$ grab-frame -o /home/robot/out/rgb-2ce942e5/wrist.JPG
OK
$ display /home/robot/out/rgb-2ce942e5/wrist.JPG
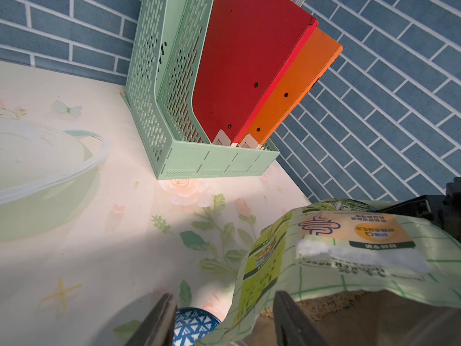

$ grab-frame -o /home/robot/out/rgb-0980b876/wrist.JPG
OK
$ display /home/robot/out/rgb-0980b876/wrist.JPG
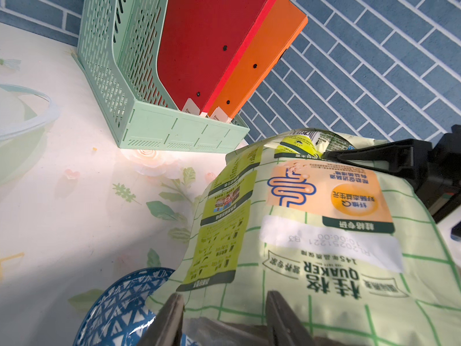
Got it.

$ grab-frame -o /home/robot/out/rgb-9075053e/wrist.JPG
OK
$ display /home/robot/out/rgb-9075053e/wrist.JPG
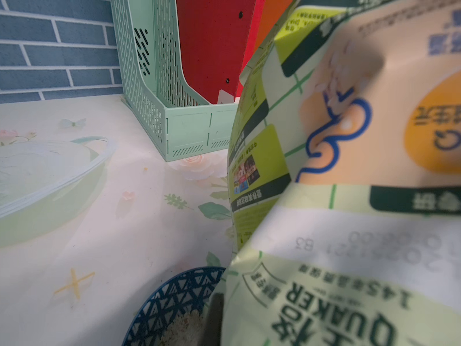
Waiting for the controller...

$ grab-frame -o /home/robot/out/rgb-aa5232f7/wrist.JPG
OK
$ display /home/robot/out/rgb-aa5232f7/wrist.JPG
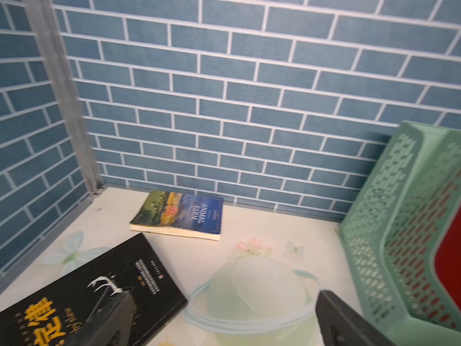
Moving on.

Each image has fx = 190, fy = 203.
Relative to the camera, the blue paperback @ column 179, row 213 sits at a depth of 47.9 cm.
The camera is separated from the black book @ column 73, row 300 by 26.3 cm.
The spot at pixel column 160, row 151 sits 51.8 cm from the camera.
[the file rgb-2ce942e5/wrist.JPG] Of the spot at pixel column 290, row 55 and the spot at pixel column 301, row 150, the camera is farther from the spot at pixel column 301, row 150.
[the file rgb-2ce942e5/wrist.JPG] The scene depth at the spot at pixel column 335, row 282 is 10.7 cm.
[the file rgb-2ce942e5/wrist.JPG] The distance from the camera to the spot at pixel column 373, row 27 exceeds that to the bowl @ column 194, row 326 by 38.2 cm.
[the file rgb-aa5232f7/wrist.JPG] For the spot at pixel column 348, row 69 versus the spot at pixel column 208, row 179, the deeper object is the spot at pixel column 208, row 179.
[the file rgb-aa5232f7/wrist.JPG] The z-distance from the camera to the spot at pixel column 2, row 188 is 37.8 cm.
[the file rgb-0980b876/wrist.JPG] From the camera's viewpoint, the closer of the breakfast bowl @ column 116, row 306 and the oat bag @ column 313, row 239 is the oat bag.
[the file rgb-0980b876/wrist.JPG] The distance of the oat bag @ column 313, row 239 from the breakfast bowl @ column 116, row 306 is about 18.1 cm.
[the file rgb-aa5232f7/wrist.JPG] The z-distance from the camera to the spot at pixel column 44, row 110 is 42.8 cm.
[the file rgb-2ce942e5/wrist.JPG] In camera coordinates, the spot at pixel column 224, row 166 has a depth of 45.6 cm.
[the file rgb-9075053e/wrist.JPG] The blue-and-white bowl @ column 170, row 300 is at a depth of 14.6 cm.
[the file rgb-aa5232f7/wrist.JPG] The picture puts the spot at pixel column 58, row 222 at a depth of 47.9 cm.
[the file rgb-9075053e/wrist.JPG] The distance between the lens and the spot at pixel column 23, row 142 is 30.6 cm.
